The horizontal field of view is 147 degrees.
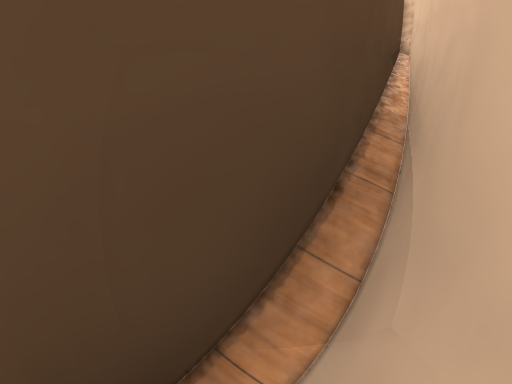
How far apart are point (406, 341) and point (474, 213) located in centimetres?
10.5

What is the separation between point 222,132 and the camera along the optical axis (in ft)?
0.35

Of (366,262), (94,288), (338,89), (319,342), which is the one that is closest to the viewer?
(94,288)

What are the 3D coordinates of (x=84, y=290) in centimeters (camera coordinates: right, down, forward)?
(-8.7, 5.0, 6.6)

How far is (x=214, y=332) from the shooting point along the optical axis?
0.26 meters

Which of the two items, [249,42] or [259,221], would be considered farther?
[259,221]

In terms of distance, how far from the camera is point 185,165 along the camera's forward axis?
96 millimetres

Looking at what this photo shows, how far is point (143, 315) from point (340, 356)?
0.24 metres

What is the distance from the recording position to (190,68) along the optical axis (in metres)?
0.07

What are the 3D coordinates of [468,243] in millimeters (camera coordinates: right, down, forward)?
(144, 35, 77)

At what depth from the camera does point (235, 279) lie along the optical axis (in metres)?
0.22

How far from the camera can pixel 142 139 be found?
0.232 feet

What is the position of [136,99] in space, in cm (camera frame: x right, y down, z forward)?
(-4.5, -3.5, 6.1)

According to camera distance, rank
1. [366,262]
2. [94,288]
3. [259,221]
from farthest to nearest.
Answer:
[366,262]
[259,221]
[94,288]

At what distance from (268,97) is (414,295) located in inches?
8.02

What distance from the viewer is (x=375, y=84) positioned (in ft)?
1.76

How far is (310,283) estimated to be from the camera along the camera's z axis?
36.6 centimetres

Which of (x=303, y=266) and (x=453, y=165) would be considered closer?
(x=453, y=165)

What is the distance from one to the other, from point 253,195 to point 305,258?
294mm

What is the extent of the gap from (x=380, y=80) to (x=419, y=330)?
893 mm

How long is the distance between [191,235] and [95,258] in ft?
0.21

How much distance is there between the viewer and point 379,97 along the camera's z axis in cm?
79.9

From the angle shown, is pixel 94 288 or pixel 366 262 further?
pixel 366 262
